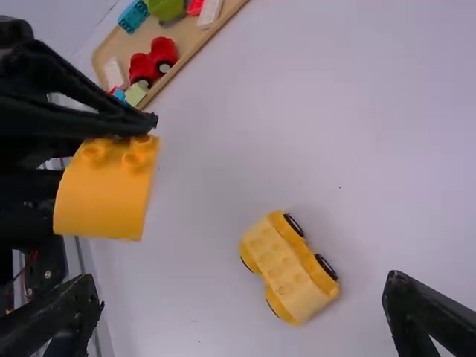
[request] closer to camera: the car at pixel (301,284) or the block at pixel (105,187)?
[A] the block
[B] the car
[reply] A
